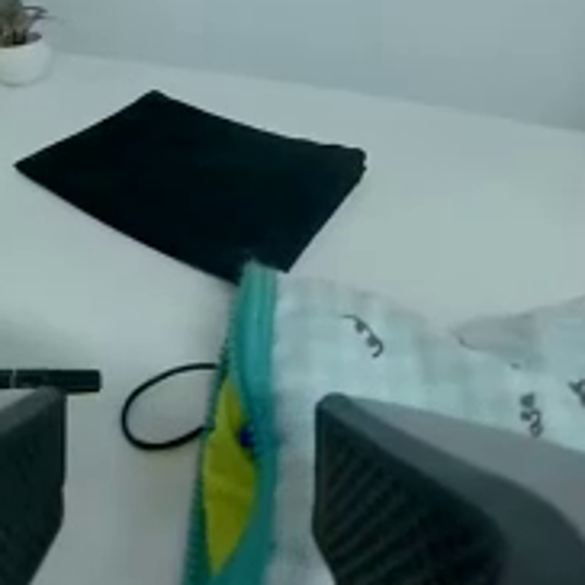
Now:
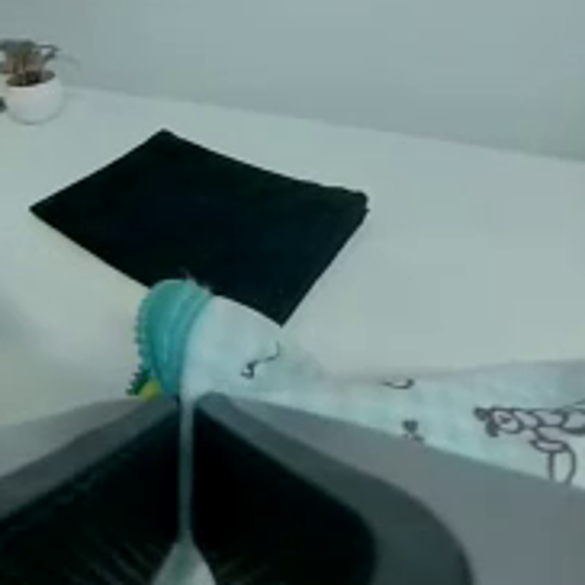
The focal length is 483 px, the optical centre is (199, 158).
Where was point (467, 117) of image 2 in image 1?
[461, 85]
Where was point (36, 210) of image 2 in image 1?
[22, 167]
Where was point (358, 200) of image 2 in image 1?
[355, 157]
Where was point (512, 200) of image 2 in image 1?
[509, 163]
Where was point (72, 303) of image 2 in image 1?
[60, 259]
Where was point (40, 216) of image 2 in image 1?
[25, 173]
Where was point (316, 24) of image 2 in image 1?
out of view
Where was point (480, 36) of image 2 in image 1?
[475, 3]
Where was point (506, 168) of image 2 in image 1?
[502, 133]
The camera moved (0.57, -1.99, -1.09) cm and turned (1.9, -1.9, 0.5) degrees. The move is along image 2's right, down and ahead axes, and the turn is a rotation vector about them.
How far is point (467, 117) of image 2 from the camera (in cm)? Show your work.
Match in image 1: (461, 85)
Lens distortion: too large to triangulate
Depth ≈ 47.6 cm
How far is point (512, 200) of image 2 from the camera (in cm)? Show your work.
Match in image 1: (509, 163)
Lens distortion: too large to triangulate
Depth ≈ 33.6 cm
